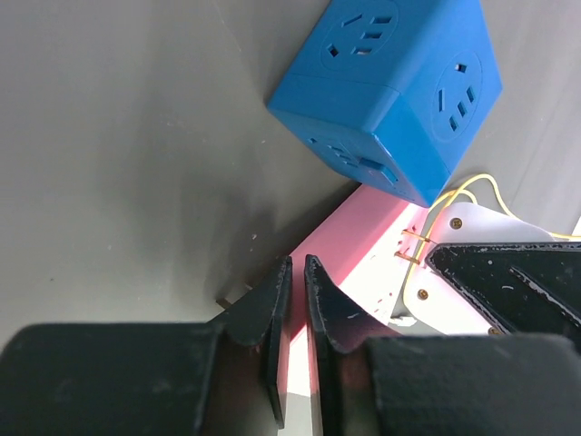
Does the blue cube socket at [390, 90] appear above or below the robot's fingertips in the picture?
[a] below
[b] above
b

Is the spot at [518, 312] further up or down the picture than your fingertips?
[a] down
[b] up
a

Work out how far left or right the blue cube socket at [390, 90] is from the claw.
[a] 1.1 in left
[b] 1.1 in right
b

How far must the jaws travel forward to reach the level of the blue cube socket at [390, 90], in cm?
1.6 cm

